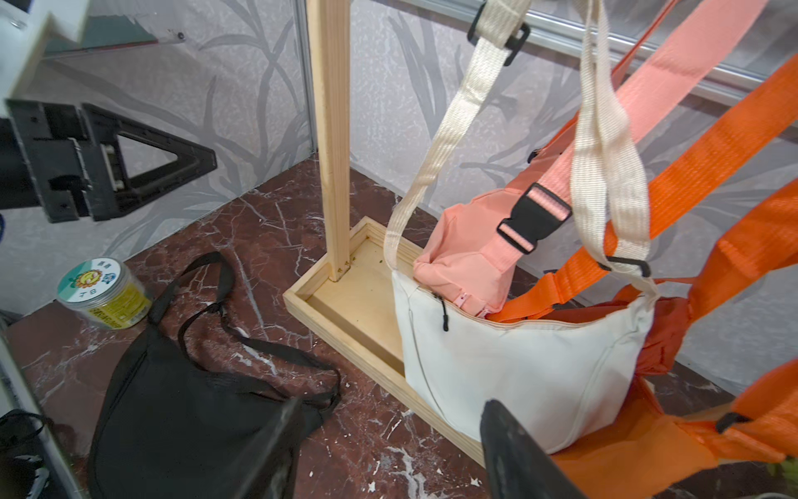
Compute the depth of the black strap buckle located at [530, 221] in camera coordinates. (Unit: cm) Maybe 27.1 cm.
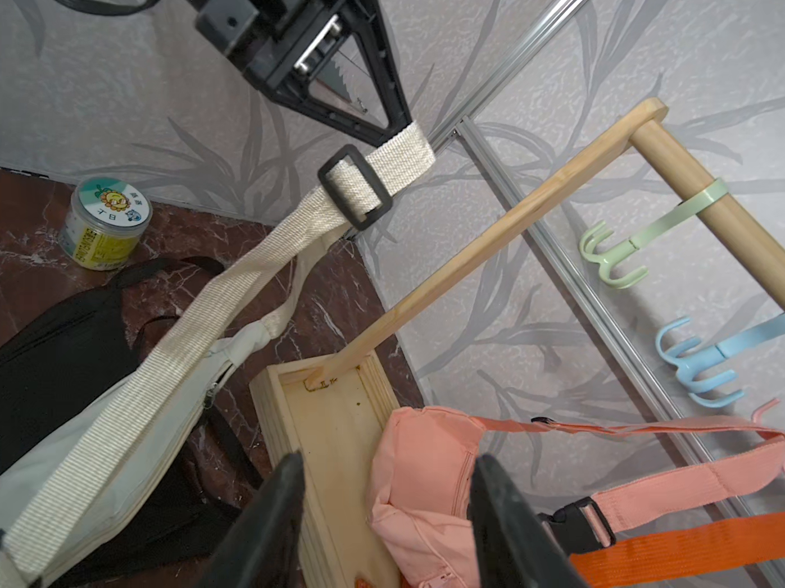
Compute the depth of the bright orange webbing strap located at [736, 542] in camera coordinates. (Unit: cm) Maybe 33.3 cm.
